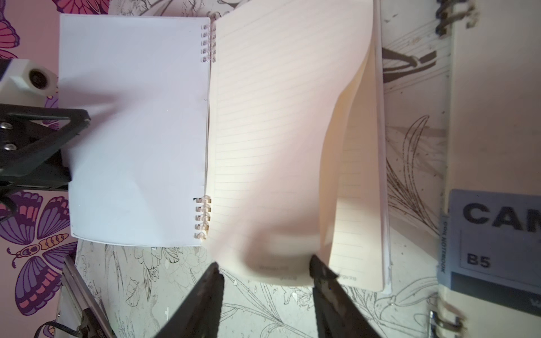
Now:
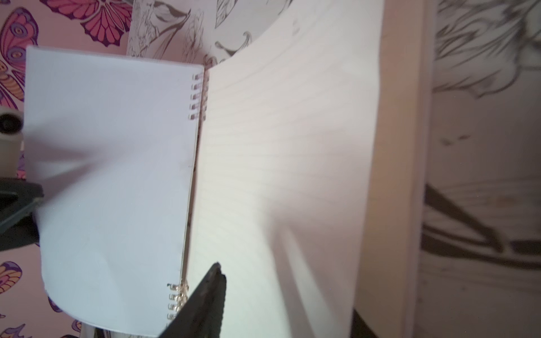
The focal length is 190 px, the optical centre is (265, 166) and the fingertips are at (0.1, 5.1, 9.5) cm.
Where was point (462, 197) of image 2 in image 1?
[396, 46]
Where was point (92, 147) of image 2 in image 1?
[119, 92]
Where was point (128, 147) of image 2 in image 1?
[149, 90]
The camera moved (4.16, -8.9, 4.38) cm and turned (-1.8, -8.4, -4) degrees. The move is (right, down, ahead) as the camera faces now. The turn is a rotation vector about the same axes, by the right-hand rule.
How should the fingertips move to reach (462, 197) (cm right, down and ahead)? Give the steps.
Same point in image 1: (396, 46)
Lens distortion: small, but non-square pixels can throw off triangulation
Depth by eye ≈ 7.5 cm
Right of the camera = (x - centre x) * depth / focal length = (462 - 265) * 7.5 / 190 = 7.8 cm
Down from the camera = (y - centre y) * depth / focal length = (197 - 166) * 7.5 / 190 = 1.2 cm
From the fingertips = (right, down, depth) - fingertips = (7.8, 1.2, 7.5) - (0.1, 5.1, 9.5) = (7.7, -3.9, -2.0) cm
Between the fingers? no
